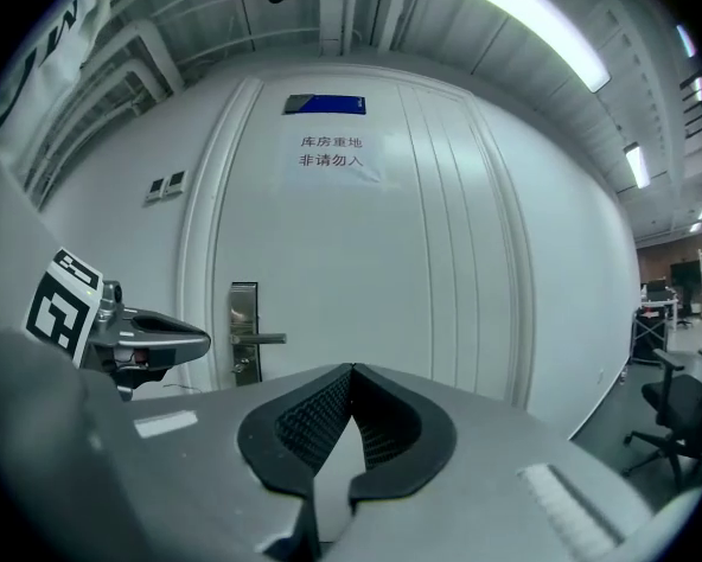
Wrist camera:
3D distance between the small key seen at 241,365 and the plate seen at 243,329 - 9cm
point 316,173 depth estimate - 44cm
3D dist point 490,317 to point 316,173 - 63cm
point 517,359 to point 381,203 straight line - 64cm
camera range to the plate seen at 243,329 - 38cm
